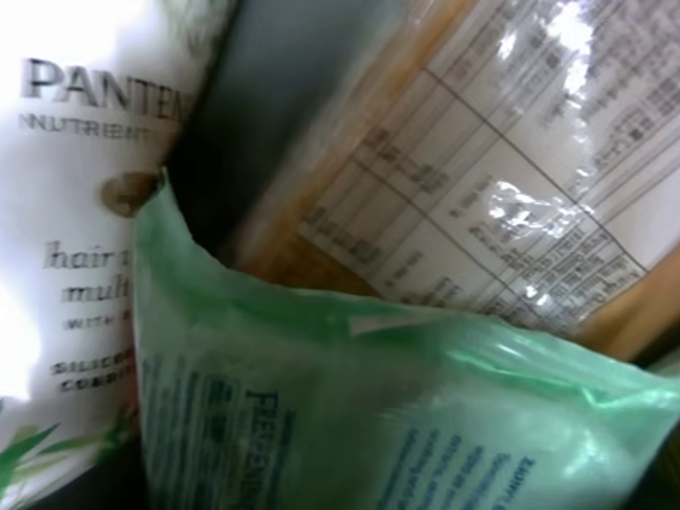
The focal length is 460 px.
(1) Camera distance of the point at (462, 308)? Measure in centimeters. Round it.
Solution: 7
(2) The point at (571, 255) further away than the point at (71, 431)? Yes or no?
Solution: no
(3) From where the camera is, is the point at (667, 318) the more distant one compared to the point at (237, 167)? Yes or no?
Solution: no
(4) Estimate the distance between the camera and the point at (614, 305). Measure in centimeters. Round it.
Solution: 7
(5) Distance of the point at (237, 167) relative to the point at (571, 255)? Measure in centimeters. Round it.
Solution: 8
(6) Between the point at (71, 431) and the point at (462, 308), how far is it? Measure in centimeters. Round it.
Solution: 8
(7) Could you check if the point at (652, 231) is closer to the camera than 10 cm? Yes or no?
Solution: yes
